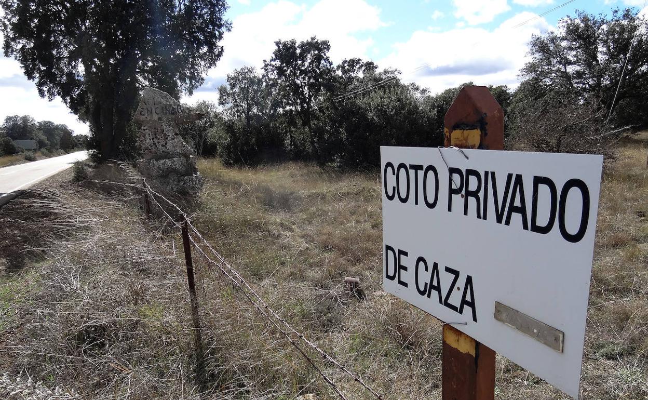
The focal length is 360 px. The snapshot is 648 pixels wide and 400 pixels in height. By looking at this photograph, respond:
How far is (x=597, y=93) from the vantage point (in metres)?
16.0

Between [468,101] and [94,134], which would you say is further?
[94,134]

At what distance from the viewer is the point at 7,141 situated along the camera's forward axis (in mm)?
32500

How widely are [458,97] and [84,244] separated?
363cm

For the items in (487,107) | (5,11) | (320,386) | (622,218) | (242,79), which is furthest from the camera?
(242,79)

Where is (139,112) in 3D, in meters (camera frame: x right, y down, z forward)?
(-3.94, -1.86, 7.77)

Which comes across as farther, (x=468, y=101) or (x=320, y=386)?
(x=320, y=386)

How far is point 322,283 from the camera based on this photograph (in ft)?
13.5

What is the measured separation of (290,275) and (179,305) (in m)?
1.76

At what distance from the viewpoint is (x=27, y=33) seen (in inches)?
468

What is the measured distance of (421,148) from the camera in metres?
1.11

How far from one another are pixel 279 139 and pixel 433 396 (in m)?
17.0

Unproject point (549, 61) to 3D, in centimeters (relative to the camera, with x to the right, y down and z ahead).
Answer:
(1076, -661, 1741)

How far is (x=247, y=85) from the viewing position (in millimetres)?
20234

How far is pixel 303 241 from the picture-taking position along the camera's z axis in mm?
5523

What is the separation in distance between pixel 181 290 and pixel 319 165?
1118 centimetres

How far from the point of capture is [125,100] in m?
13.7

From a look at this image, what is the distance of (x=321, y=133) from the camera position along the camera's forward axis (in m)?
14.2

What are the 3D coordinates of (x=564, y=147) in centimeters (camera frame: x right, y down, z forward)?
(520, -113, 788)

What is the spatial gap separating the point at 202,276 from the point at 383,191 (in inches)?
77.9

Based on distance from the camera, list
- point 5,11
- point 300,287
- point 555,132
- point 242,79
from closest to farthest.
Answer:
1. point 300,287
2. point 555,132
3. point 5,11
4. point 242,79

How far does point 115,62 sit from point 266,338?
13.9 m

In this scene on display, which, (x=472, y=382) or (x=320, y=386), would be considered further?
(x=320, y=386)
